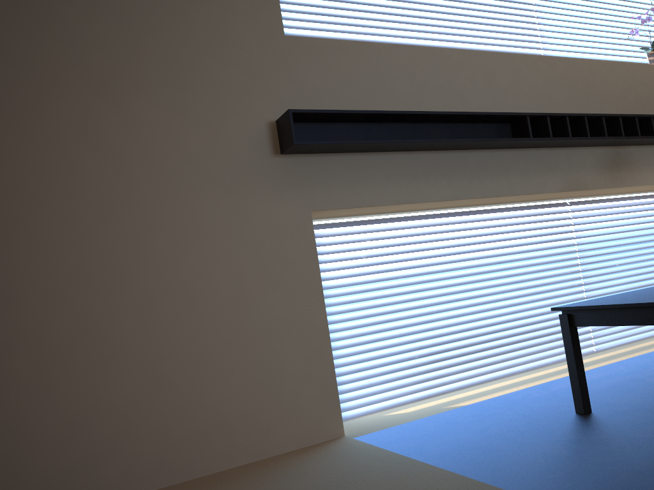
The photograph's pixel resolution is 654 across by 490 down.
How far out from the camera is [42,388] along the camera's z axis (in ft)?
9.08

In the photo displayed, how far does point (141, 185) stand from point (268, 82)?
1.04m

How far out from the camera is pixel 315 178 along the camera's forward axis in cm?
357

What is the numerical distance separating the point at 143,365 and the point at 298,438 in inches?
39.2

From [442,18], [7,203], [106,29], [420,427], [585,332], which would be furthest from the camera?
[585,332]

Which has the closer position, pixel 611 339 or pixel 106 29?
pixel 106 29

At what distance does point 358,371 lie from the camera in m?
3.93

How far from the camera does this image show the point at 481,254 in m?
4.59

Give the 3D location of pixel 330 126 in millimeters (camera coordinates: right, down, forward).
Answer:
(23, -860, 3633)

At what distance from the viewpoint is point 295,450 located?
10.8 feet

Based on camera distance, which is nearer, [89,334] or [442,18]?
[89,334]

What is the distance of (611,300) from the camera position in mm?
3103

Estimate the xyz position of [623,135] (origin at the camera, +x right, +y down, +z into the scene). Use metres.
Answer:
(2.45, -1.03, 4.67)

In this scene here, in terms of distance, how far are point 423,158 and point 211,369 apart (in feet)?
6.69

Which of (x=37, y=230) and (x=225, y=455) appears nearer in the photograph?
(x=37, y=230)

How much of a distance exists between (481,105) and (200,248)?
2432 millimetres

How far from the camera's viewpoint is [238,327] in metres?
3.24

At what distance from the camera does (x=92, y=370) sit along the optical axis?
2.88 metres

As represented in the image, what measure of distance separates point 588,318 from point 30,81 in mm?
3191

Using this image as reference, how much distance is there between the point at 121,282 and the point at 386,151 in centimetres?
191

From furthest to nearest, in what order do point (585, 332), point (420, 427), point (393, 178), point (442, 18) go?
point (585, 332) → point (442, 18) → point (393, 178) → point (420, 427)

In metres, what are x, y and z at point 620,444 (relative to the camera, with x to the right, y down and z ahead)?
(1.33, 0.84, 2.57)

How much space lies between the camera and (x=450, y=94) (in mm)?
4153
